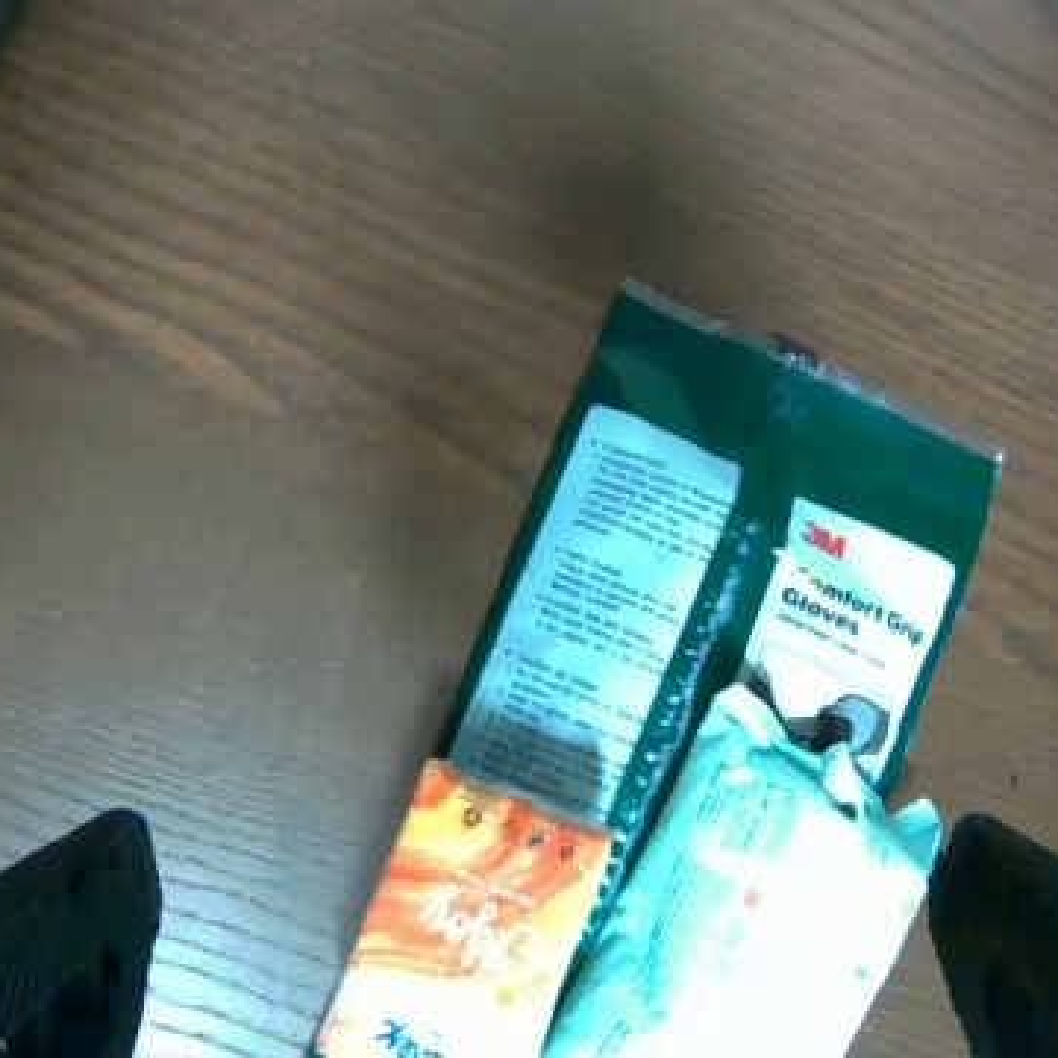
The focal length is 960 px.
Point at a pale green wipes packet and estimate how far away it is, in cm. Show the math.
Pixel: (771, 900)
Opposite edges: (635, 866), (877, 986)
Apparent size = sqrt((877 - 635)^2 + (986 - 866)^2) = 270 px
True size: about 7.2 cm
Depth = focal length * true size / apparent size = 960 * 7.2 / 270 = 25.6 cm
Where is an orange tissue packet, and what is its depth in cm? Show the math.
Pixel: (468, 936)
Opposite edges: (372, 905), (562, 977)
Apparent size = sqrt((562 - 372)^2 + (977 - 905)^2) = 203 px
True size: about 4.9 cm
Depth = focal length * true size / apparent size = 960 * 4.9 / 203 = 23.2 cm
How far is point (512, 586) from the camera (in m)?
0.280
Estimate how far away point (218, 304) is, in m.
0.282
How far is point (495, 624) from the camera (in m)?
0.278
